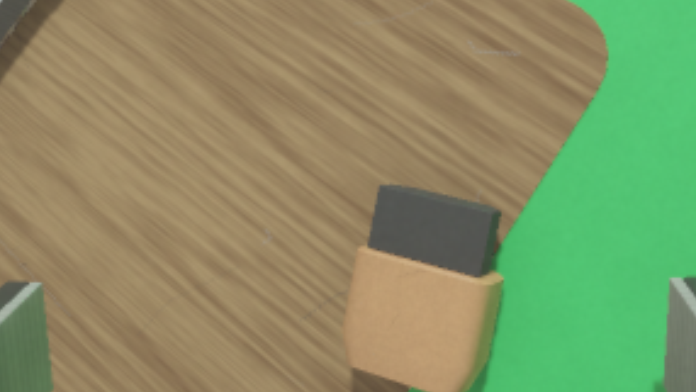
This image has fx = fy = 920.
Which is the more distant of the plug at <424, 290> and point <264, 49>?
Point <264, 49> is more distant.
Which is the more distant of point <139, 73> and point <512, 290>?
Point <139, 73> is more distant.
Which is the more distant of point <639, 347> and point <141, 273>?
Point <141, 273> is more distant.
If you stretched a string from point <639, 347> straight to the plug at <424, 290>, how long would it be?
Estimated: 4.0 cm.
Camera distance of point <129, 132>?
Roughly 21.3 cm from the viewpoint.
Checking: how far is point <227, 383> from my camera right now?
Depth: 20.3 cm.
